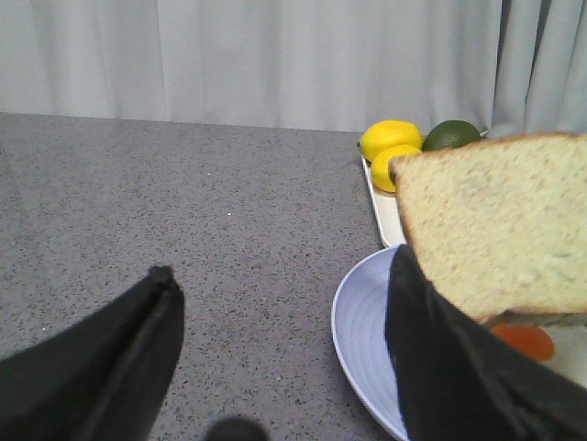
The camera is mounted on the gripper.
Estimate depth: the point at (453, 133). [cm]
57.5 cm

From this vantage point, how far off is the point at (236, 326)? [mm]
358 mm

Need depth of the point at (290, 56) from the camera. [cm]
67.8 cm

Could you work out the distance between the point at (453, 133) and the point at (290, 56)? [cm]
26.6 cm

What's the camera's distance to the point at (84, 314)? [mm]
363 mm

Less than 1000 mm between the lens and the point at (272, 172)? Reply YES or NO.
YES

